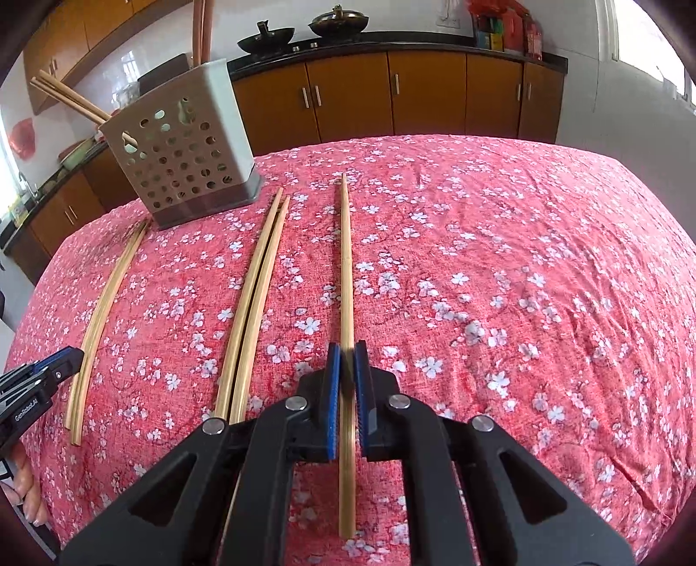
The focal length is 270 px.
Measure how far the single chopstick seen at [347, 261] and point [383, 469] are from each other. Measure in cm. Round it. Roughly 12 centimeters in a straight line.
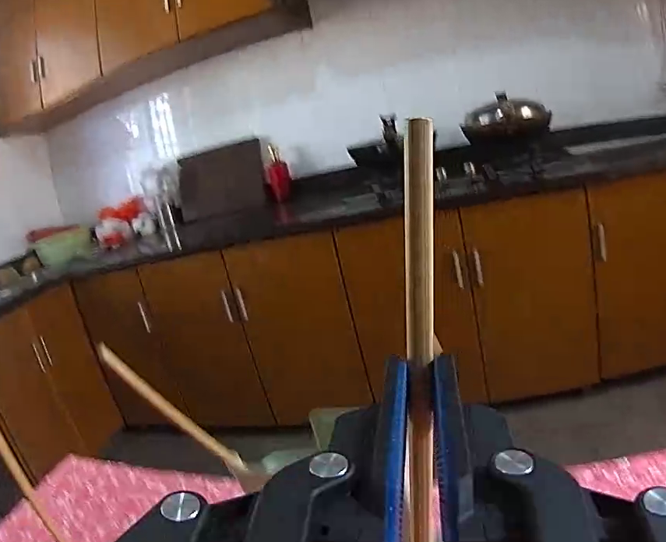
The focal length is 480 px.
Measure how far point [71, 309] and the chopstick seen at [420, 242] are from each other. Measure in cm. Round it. Roughly 197 centimeters in a straight line.
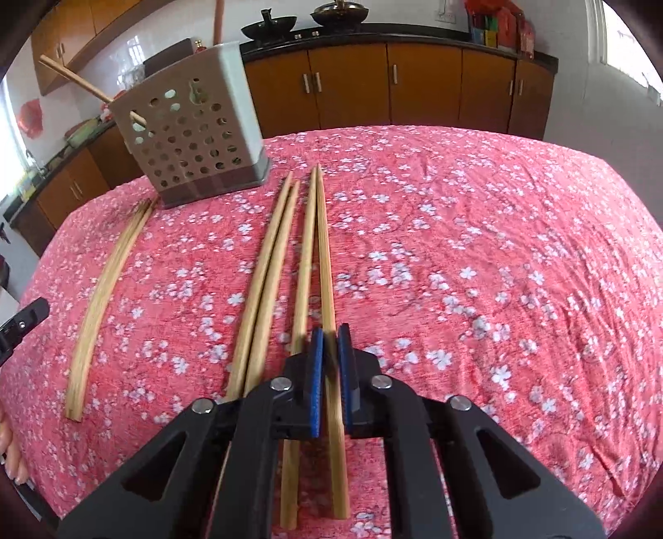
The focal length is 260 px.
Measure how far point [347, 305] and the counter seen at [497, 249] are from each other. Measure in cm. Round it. Roughly 11 centimeters in a straight line.
